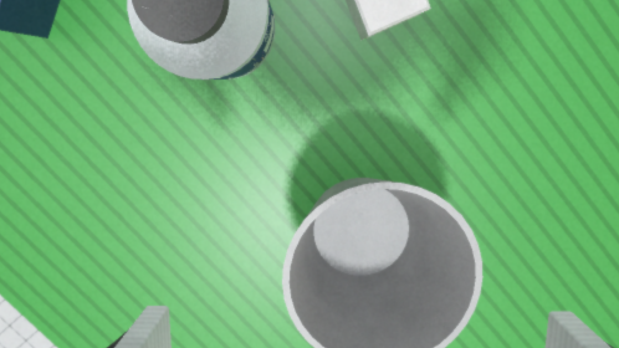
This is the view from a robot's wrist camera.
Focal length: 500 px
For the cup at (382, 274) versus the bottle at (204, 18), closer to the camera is the bottle.
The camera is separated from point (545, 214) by 29.5 centimetres.
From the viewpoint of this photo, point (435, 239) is 25.4 centimetres away.
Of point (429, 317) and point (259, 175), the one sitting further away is point (259, 175).
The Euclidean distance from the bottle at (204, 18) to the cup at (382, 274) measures 18.4 centimetres.
